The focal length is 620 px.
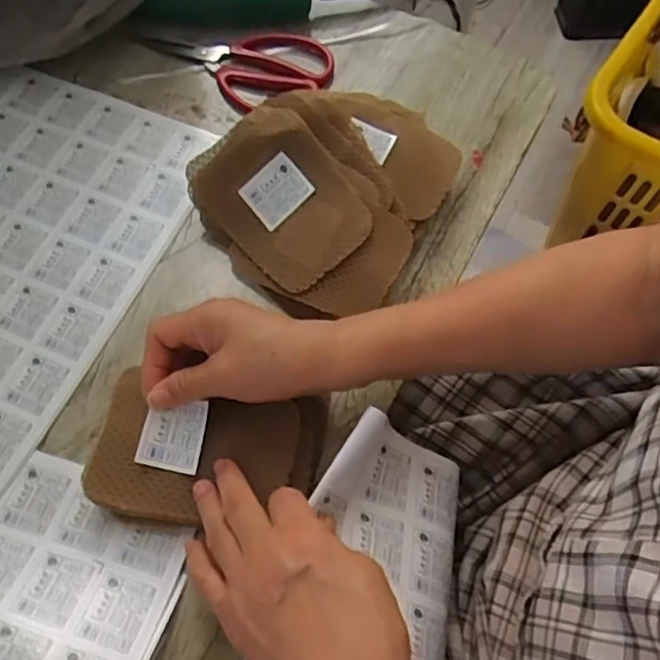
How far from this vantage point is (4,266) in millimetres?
473

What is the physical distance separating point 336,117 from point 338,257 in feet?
0.40

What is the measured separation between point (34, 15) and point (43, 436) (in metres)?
0.36

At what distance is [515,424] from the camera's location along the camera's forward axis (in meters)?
0.45

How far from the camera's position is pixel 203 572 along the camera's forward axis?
335mm

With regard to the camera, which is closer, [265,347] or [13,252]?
[265,347]

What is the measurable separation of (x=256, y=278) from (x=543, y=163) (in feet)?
2.97

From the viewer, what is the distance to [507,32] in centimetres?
140.5

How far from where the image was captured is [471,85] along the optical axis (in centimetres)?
58.0

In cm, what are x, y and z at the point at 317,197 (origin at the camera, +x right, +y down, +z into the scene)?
(-1.0, -9.8, 45.8)

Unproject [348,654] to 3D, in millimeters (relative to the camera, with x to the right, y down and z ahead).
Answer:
(8, 141, 274)

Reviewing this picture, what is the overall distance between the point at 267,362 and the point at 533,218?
0.96 meters

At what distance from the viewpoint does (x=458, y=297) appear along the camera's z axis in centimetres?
37.9

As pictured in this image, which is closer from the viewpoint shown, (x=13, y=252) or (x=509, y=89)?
(x=13, y=252)

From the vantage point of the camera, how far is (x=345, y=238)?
0.44m

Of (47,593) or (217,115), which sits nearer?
(47,593)

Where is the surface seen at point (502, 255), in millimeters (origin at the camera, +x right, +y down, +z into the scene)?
(294, -128, 1075)

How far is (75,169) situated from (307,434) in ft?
1.02

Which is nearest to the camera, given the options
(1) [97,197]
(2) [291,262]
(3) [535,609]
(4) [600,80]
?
(3) [535,609]

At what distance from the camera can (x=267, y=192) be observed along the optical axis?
466 millimetres

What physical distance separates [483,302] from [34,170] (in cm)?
39.2

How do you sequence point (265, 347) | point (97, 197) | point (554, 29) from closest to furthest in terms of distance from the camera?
point (265, 347) → point (97, 197) → point (554, 29)

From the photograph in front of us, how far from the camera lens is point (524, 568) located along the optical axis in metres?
0.37
